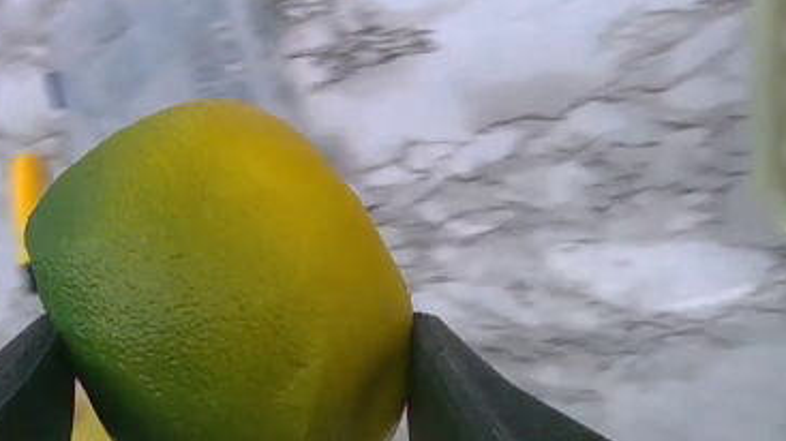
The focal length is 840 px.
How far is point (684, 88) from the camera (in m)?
0.297
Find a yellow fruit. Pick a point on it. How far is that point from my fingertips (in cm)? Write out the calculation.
Where the fingertips would meet: pixel (247, 334), depth ≈ 14.9 cm
Yellow fruit: pixel (225, 298), depth ≈ 11.8 cm
Forward = object depth − fingertip depth = 11.8 − 14.9 = -3.1 cm
Right of the fingertips ≈ -0.2 cm
Down from the fingertips ≈ -0.9 cm
Straight-line distance = √(forward² + right² + down²) = √((-3.1)² + (-0.2)² + (-0.9)²) = 3.2 cm
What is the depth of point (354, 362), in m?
0.123
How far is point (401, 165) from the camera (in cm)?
37.4
